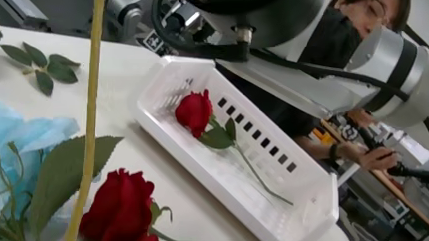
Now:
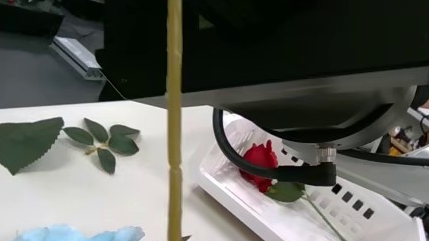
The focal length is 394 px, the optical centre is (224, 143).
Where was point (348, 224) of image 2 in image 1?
[273, 176]
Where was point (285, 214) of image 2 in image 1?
[216, 160]
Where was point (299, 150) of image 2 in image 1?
[224, 31]
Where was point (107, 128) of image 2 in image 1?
[46, 55]
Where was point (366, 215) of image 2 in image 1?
[289, 169]
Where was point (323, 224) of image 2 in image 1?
[250, 174]
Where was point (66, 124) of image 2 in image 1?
[4, 41]
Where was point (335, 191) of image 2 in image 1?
[263, 145]
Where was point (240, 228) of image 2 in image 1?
[171, 163]
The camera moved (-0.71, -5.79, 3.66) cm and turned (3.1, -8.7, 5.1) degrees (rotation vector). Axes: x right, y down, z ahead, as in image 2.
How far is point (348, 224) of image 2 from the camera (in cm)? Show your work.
Same point in image 1: (273, 176)
Lens distortion: small
With the camera's turn undone = (273, 176) rotated by (-3.1, 8.7, -5.1) degrees = (340, 192)
Shift in y = 192 − 224 = -32 px
Pixels from centre = 192 − 143 = 49 px
Depth = (focal length × move down − pixels from centre × move ahead) ÷ shift = (394 × (-5.79) − 49 × 3.66) ÷ (-32) = (-2281.26 − 179.34) ÷ (-32) = -2460.6 ÷ (-32) = 76.9 cm
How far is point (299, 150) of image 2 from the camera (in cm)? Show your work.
Same point in image 1: (224, 31)
Lens distortion: small
With the camera's turn undone = (224, 31) rotated by (-3.1, 8.7, -5.1) degrees = (275, 51)
Shift in y = 51 − 150 = -99 px
Pixels from centre = 51 − 143 = -92 px
Depth = (focal length × move down − pixels from centre × move ahead) ÷ shift = (394 × (-5.79) − (-92) × 3.66) ÷ (-99) = (-2281.26 − (-336.72)) ÷ (-99) = -1944.54 ÷ (-99) = 19.6 cm
